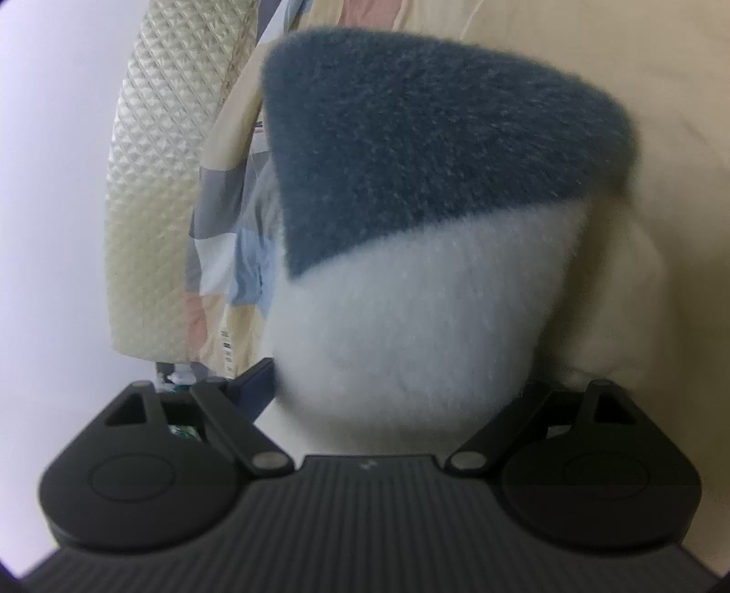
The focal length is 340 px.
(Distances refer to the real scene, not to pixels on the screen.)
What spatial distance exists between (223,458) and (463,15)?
20.7cm

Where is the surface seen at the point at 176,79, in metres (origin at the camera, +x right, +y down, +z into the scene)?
(-0.591, -0.618, 0.766)

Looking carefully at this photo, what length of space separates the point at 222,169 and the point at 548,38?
614mm

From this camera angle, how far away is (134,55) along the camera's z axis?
0.673 meters

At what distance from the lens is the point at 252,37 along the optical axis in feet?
2.566

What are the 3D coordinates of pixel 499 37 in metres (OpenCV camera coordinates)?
(0.059, -0.113, 0.117)

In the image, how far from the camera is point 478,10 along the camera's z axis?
0.404 feet

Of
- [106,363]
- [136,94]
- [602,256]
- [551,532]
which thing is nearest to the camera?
[551,532]

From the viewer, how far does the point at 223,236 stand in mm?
697

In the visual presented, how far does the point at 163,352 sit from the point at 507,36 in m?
1.425

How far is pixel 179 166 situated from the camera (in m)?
0.899

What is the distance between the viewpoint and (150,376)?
4.212 feet

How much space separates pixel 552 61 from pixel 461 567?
0.523 ft

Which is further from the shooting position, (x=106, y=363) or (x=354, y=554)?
(x=106, y=363)

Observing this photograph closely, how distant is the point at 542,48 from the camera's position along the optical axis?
0.105 metres

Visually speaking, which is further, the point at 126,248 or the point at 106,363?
the point at 106,363

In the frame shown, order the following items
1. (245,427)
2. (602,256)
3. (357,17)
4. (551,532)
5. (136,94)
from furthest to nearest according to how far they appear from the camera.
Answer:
(136,94) → (357,17) → (602,256) → (245,427) → (551,532)

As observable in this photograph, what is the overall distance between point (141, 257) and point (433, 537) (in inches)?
48.67

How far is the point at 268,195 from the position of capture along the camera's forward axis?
1.670ft

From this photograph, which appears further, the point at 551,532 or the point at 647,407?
the point at 647,407

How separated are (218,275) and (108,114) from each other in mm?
774

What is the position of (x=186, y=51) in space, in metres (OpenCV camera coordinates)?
(-0.557, -0.699, 0.735)

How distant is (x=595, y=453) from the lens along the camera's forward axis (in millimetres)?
50
